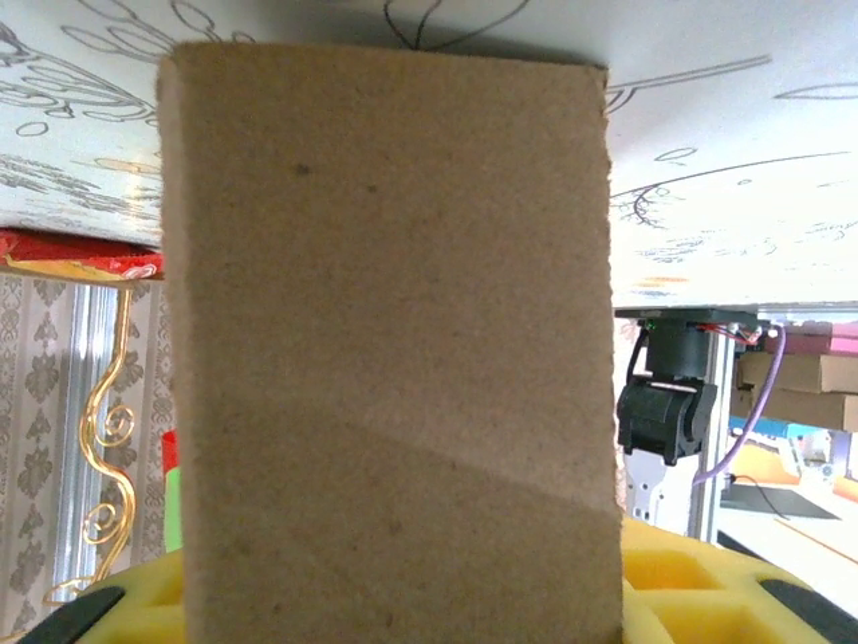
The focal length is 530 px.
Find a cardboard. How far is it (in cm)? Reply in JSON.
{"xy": [385, 218], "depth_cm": 4.9}
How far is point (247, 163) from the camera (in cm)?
4.7
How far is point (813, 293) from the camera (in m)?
0.257
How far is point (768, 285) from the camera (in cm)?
24.0
